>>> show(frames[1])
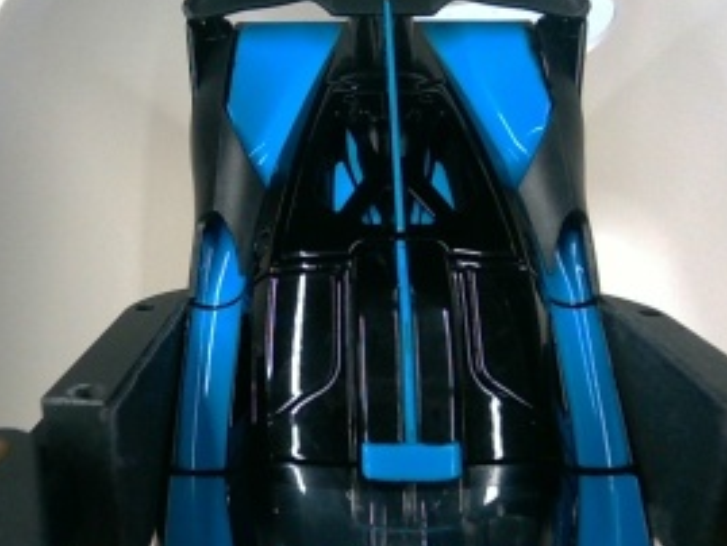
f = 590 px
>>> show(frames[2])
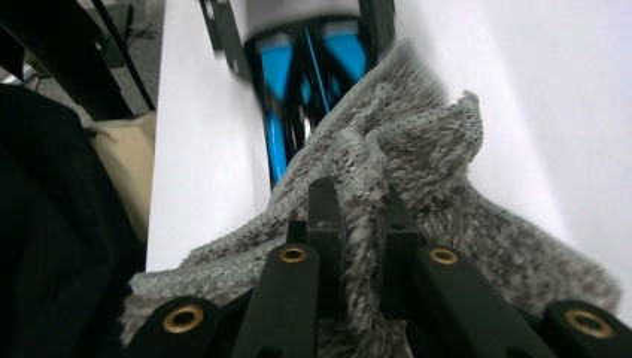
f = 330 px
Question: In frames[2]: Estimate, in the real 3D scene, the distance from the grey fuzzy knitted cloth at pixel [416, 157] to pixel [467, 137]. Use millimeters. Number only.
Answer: 16

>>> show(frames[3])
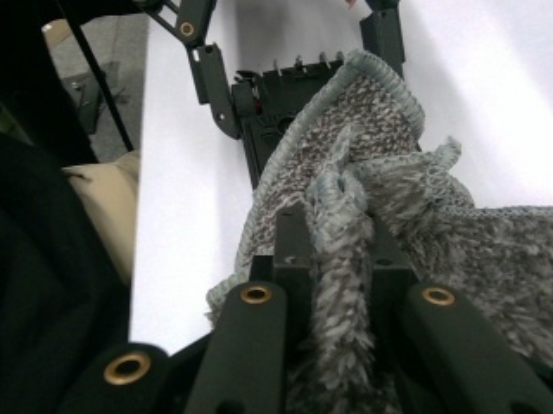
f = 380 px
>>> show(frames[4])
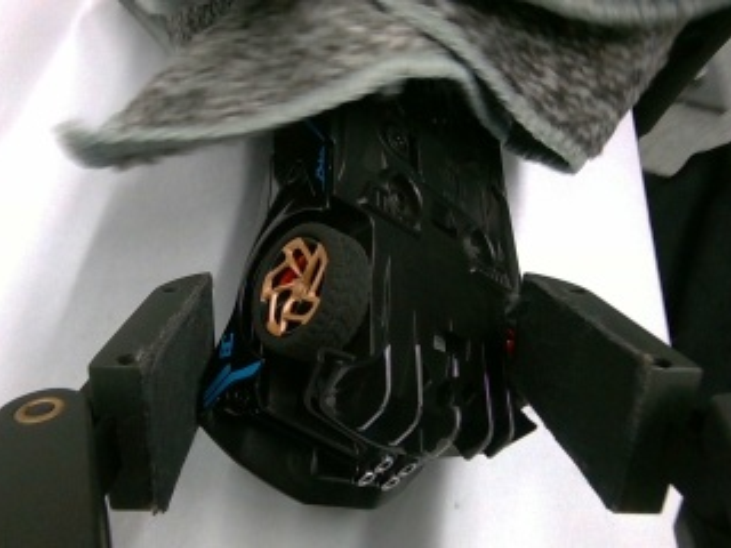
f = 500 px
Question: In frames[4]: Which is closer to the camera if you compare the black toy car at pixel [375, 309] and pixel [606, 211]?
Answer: black toy car at pixel [375, 309]

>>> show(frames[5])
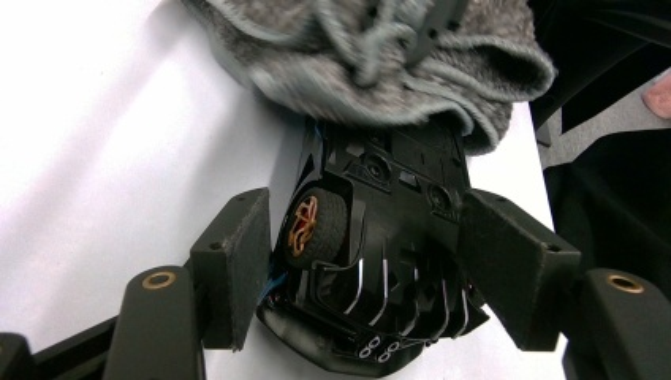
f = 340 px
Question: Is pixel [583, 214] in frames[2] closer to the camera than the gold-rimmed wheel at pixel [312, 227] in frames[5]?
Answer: no

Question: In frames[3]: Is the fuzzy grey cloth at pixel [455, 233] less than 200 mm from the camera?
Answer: yes

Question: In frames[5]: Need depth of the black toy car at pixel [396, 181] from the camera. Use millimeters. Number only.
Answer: 99

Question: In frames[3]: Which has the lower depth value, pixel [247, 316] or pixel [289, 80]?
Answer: pixel [247, 316]

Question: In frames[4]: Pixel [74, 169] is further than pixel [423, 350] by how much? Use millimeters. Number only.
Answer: 58

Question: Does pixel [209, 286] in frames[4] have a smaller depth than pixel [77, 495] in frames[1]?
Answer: no

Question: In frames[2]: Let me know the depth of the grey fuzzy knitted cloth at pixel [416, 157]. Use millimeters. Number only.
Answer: 96

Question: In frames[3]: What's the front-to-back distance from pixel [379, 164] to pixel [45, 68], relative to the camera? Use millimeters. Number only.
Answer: 281

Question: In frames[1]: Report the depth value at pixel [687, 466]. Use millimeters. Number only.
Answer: 71

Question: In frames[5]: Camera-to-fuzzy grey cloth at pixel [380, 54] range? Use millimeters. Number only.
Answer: 114

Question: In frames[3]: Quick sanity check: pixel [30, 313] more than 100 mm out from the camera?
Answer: yes

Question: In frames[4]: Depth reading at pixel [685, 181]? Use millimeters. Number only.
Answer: 324

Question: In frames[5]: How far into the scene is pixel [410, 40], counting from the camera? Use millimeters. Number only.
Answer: 116

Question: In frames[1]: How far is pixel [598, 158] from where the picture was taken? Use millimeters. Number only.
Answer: 253

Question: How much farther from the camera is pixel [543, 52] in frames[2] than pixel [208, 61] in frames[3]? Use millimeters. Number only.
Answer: 36

